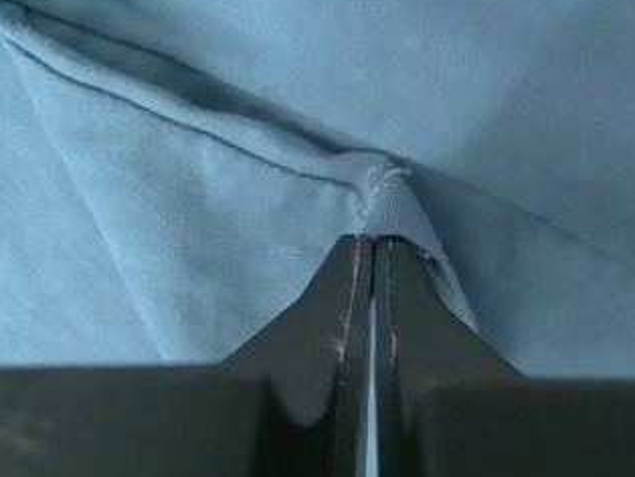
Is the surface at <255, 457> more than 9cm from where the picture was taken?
no
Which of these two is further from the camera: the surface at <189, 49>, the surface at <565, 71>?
The surface at <189, 49>.
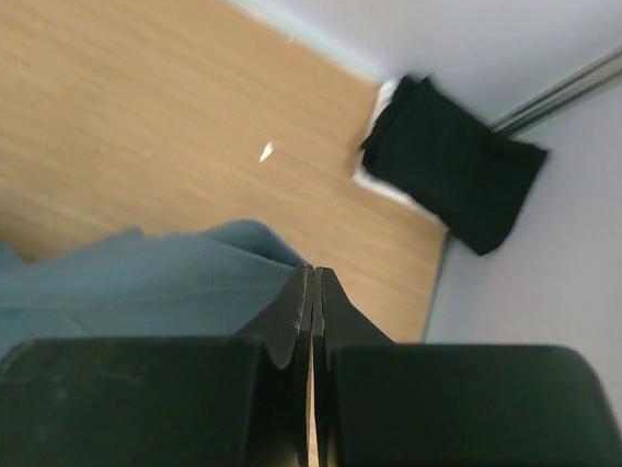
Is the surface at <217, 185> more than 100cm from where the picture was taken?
no
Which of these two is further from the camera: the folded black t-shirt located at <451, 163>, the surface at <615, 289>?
The folded black t-shirt located at <451, 163>.
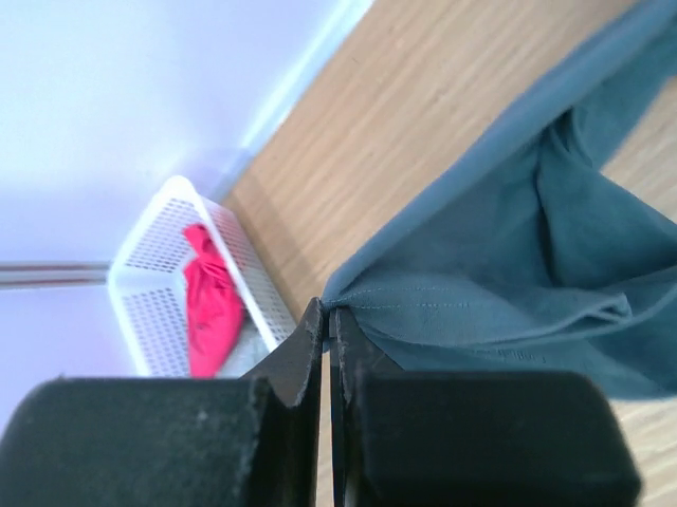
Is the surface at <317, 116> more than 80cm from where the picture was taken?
no
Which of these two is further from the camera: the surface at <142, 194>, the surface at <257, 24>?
The surface at <142, 194>.
